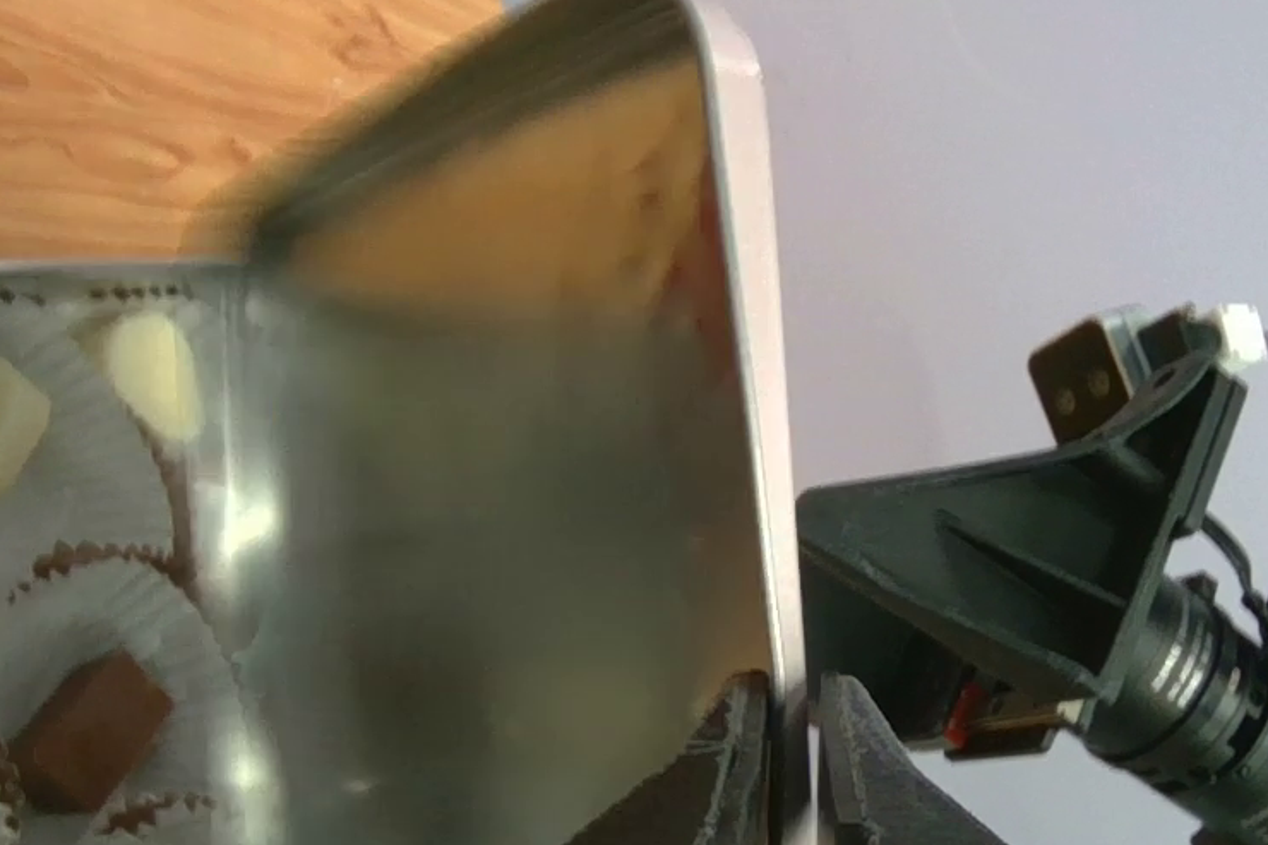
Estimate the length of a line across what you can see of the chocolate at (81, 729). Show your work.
Real span ≈ 2.4 cm
Edges: (48, 701), (131, 772)
Apparent span = √((131 − 48)² + (772 − 701)²) = 109 px
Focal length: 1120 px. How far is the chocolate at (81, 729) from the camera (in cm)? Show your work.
Distance = focal length × real span / apparent span = 1120 × 2.4 / 109 = 24.7 cm
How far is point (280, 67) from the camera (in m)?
0.400
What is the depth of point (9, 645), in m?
0.227
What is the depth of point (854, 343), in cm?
67.6
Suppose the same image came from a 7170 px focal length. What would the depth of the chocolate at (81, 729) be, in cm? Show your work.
Distance = focal length × real span / apparent span = 7170 × 2.4 / 109 = 157.9 cm
